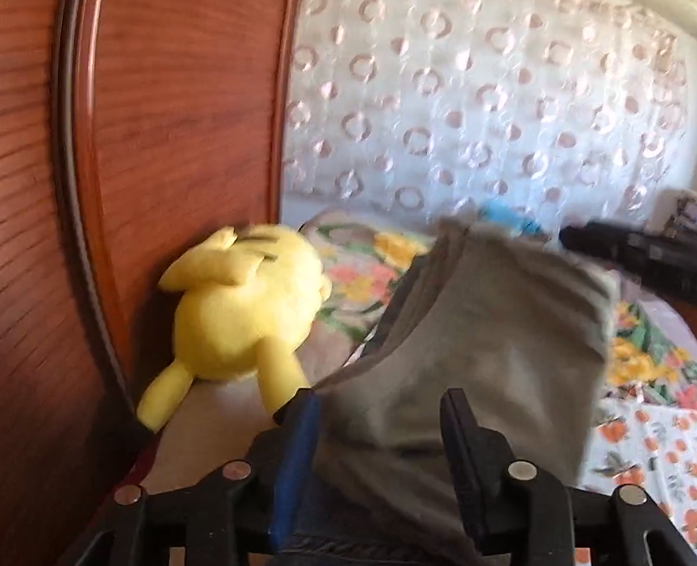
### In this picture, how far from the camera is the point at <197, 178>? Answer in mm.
619

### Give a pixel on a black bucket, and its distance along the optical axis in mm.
no black bucket visible

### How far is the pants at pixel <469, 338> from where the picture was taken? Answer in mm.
175

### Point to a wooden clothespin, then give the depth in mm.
not in view

